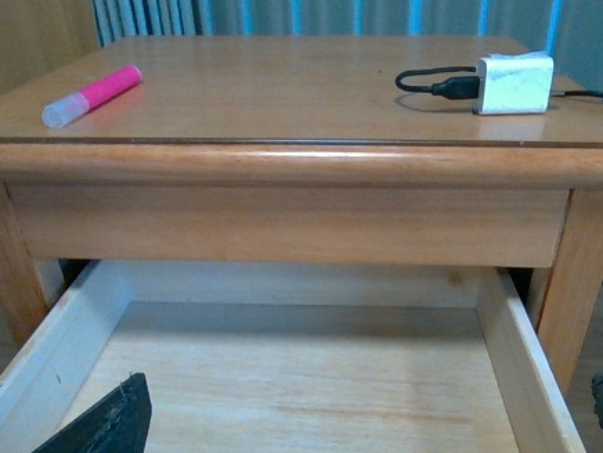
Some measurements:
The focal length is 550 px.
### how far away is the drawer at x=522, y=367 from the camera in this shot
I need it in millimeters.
370 millimeters

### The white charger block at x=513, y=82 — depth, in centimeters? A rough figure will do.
38 centimeters

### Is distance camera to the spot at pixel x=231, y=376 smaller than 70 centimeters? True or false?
True

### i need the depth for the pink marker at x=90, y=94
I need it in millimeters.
415 millimeters

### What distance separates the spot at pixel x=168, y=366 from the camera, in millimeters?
451 millimeters

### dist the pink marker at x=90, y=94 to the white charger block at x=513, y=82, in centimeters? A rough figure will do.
30 centimeters

